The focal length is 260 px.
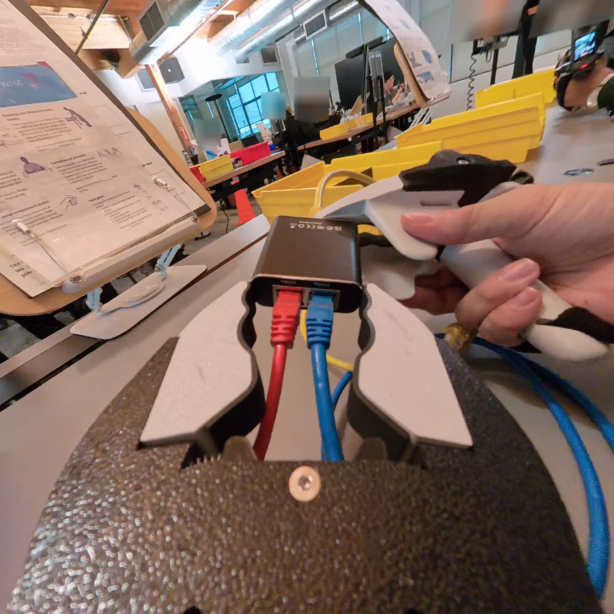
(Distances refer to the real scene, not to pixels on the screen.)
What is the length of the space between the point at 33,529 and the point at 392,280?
0.317m

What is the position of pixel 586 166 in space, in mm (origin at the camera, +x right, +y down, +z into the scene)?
(475, -239, 438)

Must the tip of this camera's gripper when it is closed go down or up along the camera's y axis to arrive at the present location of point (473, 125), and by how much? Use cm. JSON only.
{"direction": "up", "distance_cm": 38.1}

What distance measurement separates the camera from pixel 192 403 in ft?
0.223

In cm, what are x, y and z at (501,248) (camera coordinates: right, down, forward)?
(11.3, -3.4, 15.0)

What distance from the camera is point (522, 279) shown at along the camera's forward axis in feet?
0.434

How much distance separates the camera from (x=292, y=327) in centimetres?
11.4

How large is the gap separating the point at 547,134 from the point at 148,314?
1014 mm

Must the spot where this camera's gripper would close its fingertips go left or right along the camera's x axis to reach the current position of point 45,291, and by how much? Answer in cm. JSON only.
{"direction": "left", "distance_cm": 31.1}

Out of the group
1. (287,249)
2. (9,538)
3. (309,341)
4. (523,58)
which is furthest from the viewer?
(523,58)

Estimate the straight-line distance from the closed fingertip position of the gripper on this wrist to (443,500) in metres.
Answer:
0.110

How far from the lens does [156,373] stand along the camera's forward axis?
7.6 centimetres

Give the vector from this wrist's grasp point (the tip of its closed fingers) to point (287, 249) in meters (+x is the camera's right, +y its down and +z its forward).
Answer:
(-0.010, -0.018, -0.013)

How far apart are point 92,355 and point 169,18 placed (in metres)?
5.799

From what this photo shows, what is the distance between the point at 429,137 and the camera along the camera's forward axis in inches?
24.31

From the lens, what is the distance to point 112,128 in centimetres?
40.9

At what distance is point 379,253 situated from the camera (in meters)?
0.185

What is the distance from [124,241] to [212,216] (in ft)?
0.527

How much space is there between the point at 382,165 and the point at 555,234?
458 mm

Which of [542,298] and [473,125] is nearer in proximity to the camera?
[542,298]

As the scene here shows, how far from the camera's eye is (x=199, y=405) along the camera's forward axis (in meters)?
0.067

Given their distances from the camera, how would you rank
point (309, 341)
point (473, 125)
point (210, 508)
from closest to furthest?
point (210, 508) → point (309, 341) → point (473, 125)

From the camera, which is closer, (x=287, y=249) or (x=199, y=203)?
(x=287, y=249)

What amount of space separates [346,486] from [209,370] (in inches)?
1.91

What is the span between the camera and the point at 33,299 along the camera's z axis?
0.300 metres

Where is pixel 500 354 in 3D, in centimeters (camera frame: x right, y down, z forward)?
(14.4, 3.5, 19.1)

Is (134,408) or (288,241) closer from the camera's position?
(134,408)
